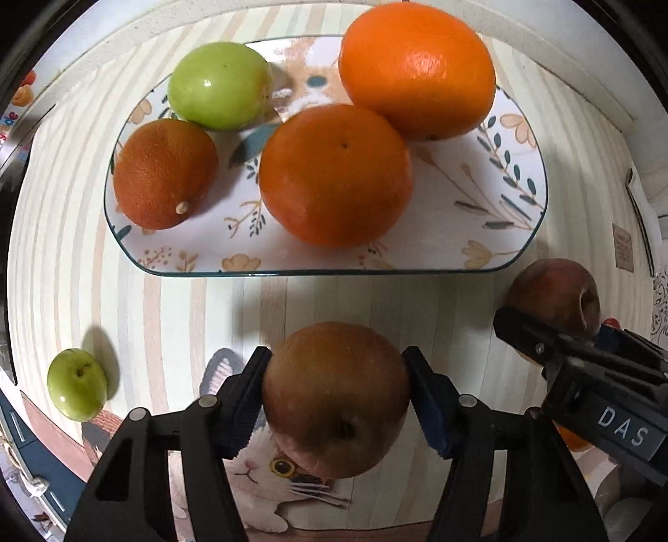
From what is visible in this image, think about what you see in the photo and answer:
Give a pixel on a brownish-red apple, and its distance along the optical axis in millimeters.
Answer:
(336,400), 72 millimeters

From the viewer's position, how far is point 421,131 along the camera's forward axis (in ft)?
0.305

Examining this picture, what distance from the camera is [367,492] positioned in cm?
13.0

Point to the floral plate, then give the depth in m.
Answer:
(480,234), 0.120 m

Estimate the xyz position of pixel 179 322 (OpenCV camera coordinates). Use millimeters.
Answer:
(-91, 23, 129)

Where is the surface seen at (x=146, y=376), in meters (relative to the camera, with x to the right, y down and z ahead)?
(-0.125, 0.062, 0.127)

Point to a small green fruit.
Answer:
(77, 384)

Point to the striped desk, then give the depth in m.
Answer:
(167, 300), 0.129 m

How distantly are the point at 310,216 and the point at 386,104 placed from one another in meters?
0.057

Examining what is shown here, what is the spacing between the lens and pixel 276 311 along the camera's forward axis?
13.1 cm

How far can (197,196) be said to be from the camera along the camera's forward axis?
0.095 metres

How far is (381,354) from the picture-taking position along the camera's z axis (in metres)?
0.088

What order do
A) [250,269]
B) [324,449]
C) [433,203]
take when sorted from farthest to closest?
[433,203], [250,269], [324,449]

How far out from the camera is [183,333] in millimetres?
129

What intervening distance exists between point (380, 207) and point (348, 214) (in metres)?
0.012

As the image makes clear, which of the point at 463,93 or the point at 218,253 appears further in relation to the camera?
the point at 218,253

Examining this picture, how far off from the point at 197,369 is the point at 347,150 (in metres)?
0.137

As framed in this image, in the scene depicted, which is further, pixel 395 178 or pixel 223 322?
pixel 223 322

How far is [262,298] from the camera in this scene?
5.15 inches

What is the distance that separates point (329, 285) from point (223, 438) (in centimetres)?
9.0

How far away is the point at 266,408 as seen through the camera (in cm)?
8.3
